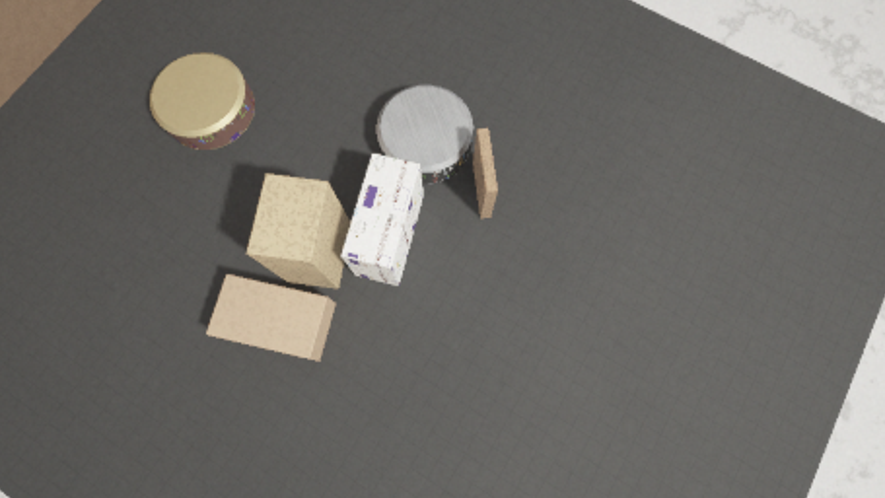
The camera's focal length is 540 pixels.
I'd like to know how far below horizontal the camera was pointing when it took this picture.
Roughly 76 degrees

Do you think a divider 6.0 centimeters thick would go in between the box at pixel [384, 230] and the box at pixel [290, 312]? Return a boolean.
False

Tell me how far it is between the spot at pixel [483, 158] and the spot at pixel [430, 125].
Roughly 7.2 centimeters

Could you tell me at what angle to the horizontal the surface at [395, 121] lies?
Roughly 0 degrees

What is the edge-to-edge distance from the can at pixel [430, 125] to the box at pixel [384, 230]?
Roughly 0.9 centimeters

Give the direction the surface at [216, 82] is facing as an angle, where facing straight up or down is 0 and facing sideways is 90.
Roughly 0 degrees

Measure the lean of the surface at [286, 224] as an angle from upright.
Roughly 90 degrees

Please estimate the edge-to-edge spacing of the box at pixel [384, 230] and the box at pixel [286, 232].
Roughly 1.3 centimeters

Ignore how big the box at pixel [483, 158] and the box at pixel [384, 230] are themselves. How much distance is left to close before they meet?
Roughly 4.8 centimeters

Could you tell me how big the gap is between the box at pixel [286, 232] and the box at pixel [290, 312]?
Roughly 0.9 centimeters

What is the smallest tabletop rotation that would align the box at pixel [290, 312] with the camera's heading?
Roughly 77 degrees

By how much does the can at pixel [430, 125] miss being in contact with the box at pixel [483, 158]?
Roughly 0.5 centimeters

